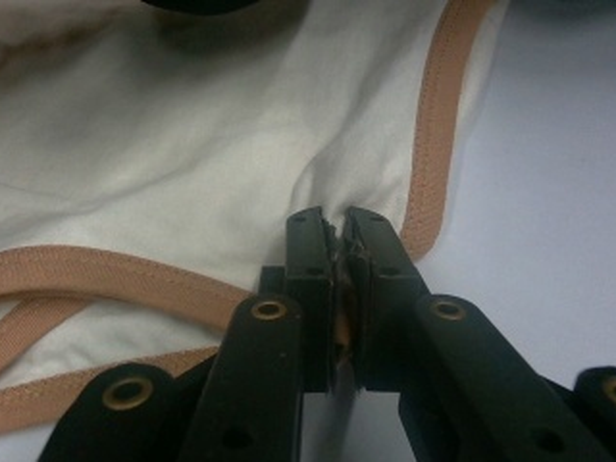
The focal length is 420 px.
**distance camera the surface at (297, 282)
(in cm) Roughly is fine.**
The depth is 8cm.

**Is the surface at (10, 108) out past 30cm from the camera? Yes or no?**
no

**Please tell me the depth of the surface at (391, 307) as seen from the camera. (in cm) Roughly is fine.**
Close to 8cm.

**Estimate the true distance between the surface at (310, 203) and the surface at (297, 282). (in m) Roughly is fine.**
It's about 0.03m.

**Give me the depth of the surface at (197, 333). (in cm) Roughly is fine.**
I'd say 9cm.

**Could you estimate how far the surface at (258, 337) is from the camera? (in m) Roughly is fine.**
The surface at (258, 337) sits about 0.07m away.

